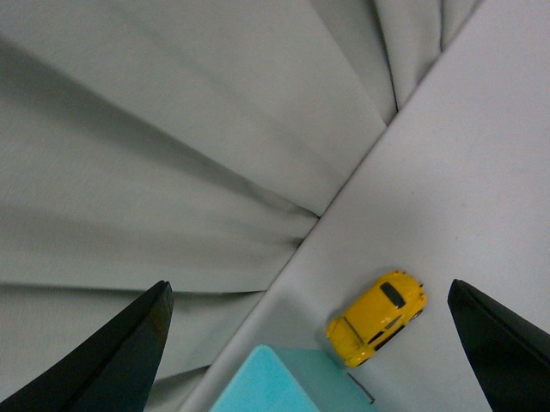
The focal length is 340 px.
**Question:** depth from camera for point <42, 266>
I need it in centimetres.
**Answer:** 19.3 centimetres

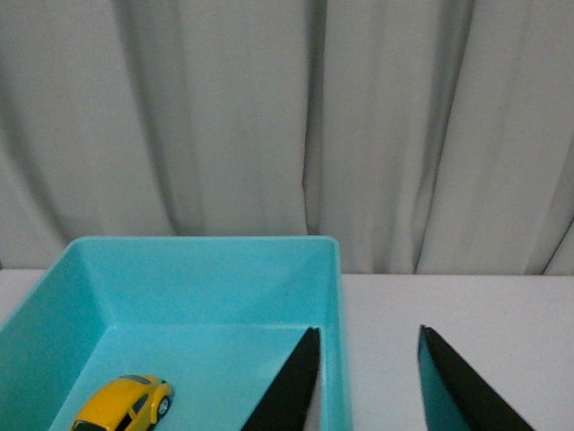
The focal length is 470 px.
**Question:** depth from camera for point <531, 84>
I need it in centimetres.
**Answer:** 39.5 centimetres

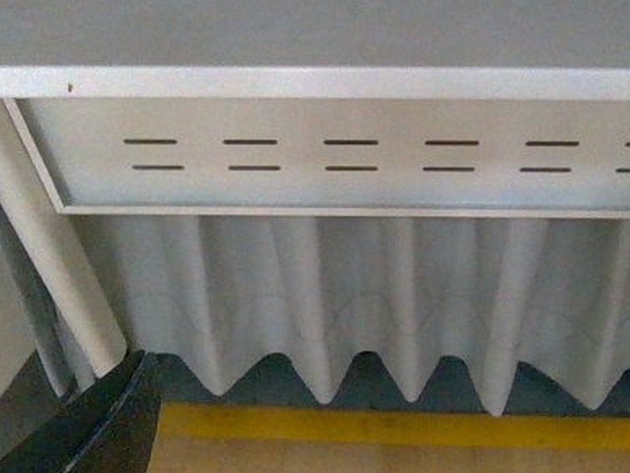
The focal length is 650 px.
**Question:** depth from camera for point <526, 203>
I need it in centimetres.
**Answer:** 57.5 centimetres

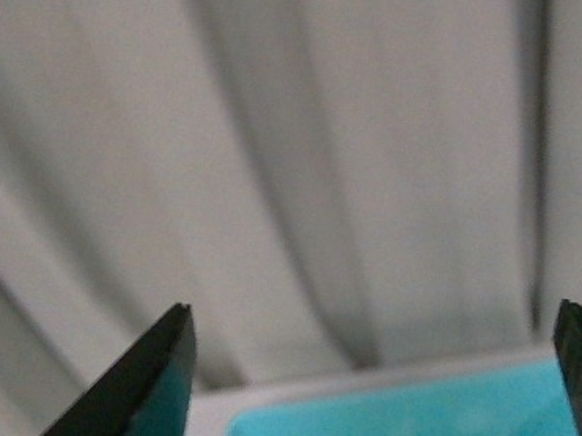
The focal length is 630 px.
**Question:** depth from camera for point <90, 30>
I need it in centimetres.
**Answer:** 29.6 centimetres

